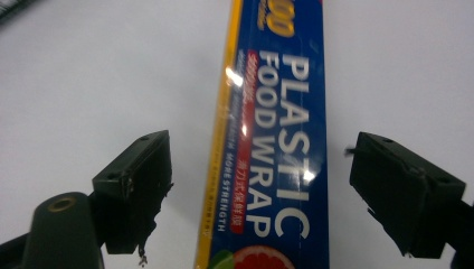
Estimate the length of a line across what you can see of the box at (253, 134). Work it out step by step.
Actual span ≈ 5.2 cm
Edge pixels: (214, 134), (325, 134)
Span in the image = 325 − 214 = 111 px
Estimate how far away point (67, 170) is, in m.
0.15
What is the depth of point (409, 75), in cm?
19.0
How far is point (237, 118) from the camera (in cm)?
11.3
